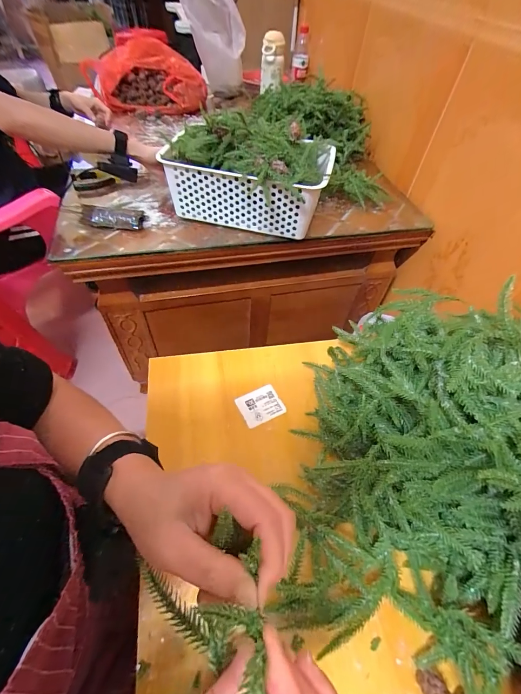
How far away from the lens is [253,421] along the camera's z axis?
1.407ft

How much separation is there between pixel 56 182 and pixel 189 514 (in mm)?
1245

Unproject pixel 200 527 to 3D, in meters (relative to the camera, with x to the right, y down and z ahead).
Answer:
(-0.034, 0.102, 0.179)

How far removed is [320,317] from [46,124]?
2.379ft

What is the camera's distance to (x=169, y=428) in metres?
0.427

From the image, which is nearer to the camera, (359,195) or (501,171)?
(501,171)

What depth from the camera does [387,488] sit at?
1.046 ft

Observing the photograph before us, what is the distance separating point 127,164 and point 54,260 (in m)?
0.258

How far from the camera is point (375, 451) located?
1.103ft

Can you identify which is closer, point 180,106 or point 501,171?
point 501,171

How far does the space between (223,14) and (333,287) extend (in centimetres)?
105.0

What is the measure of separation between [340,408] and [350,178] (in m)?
0.619

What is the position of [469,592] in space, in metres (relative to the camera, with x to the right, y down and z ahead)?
(0.193, 0.227, 0.291)

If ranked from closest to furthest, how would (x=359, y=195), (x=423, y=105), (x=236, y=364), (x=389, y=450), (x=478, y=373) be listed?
(x=478, y=373), (x=389, y=450), (x=236, y=364), (x=359, y=195), (x=423, y=105)

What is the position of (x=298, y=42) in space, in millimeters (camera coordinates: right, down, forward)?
(158, -1280, 1325)

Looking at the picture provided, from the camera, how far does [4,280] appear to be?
940 mm

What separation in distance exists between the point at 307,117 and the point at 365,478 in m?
0.937

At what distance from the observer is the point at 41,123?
22.99 inches

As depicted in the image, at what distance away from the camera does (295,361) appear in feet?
1.606

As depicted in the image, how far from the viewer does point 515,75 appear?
1.697ft

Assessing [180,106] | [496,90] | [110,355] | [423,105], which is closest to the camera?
[496,90]

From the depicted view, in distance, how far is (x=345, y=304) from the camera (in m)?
0.883

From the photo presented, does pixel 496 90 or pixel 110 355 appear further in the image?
pixel 110 355
